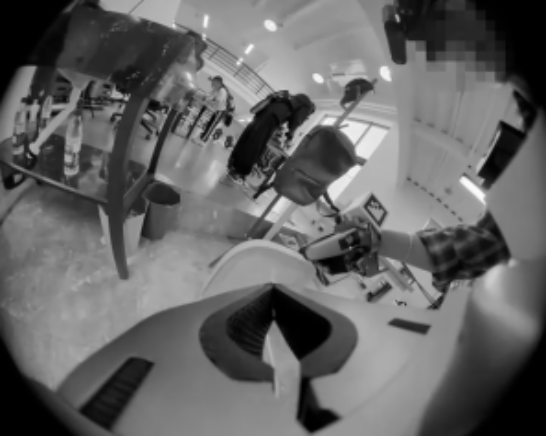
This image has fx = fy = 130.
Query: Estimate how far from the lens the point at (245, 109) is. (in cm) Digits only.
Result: 459.3
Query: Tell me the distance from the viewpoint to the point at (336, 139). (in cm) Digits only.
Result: 45.3
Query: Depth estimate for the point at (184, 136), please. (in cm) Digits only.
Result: 198.9
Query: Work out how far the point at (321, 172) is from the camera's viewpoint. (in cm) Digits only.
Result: 61.2
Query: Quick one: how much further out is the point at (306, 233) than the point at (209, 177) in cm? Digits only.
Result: 68.4
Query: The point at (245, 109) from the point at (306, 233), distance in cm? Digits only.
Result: 610.2
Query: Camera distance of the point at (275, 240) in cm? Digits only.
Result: 118.3
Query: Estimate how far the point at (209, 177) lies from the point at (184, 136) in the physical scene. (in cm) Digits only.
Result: 189.4
